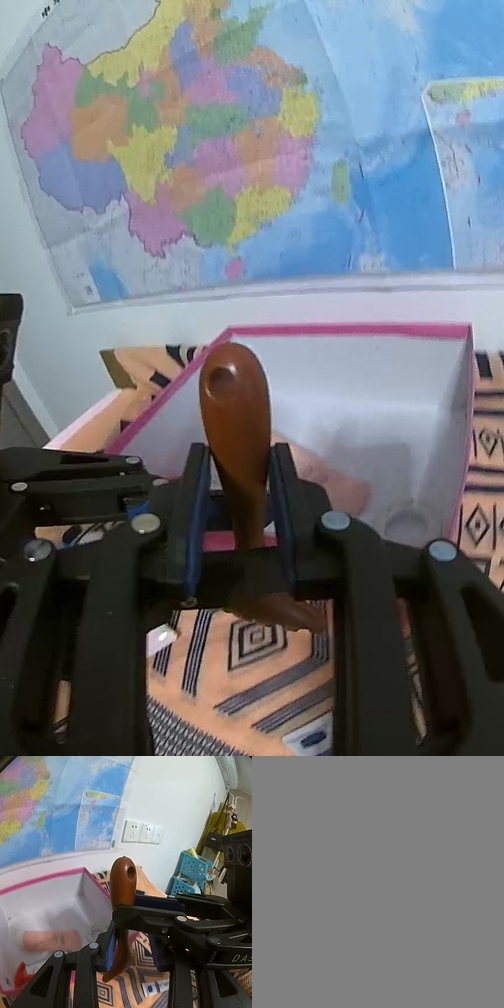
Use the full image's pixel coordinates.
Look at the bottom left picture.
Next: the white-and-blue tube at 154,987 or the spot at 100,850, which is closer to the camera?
Should be the white-and-blue tube at 154,987.
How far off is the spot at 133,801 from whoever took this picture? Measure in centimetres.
Estimated at 35.7 cm.
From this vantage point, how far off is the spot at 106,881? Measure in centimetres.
Close to 43.1 cm.
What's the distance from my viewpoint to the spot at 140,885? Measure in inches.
About 20.0 in from the camera.
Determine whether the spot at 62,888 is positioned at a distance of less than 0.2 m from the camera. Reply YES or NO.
NO
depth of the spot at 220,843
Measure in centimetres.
I'd estimate 74.9 cm.
